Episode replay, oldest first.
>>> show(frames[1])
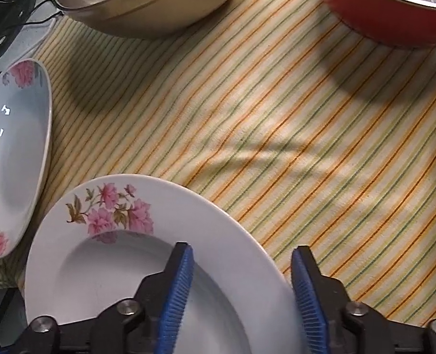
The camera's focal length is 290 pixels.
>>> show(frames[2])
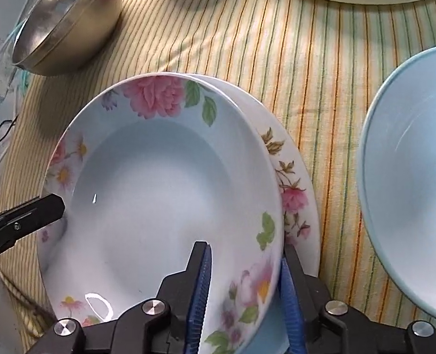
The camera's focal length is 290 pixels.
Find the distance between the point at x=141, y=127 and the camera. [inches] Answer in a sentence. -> By my estimate, the point at x=141, y=127 is 7 in from the camera.
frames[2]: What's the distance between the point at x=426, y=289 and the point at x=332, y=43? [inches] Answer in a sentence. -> Between the point at x=426, y=289 and the point at x=332, y=43, the distance is 6 in.
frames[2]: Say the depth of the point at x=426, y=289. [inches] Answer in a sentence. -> Relative to the camera, the point at x=426, y=289 sits at a depth of 3 in.
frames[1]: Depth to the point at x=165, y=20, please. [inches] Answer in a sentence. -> The distance between the lens and the point at x=165, y=20 is 6 in.
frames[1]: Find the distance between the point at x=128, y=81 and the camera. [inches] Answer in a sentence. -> By my estimate, the point at x=128, y=81 is 8 in from the camera.
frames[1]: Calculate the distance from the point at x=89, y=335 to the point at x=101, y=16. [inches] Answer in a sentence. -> Taking depth into account, the point at x=89, y=335 and the point at x=101, y=16 are 6 in apart.
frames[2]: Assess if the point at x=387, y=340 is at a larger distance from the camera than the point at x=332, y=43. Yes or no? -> no
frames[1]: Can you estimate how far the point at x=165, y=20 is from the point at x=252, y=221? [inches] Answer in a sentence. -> The distance separating the point at x=252, y=221 and the point at x=165, y=20 is roughly 5 in.
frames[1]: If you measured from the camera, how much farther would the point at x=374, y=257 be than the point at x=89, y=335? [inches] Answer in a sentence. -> Relative to the camera, the point at x=374, y=257 is deeper than the point at x=89, y=335 by 2 in.
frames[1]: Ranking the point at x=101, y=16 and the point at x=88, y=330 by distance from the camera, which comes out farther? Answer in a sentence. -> When the point at x=101, y=16 and the point at x=88, y=330 are compared by camera distance, the farther is the point at x=101, y=16.
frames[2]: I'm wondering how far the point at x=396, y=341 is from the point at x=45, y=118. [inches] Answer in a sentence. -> The segment joining the point at x=45, y=118 and the point at x=396, y=341 has a length of 14 in.
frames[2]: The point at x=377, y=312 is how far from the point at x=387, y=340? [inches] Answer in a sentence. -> Taking depth into account, the point at x=387, y=340 and the point at x=377, y=312 are 3 in apart.
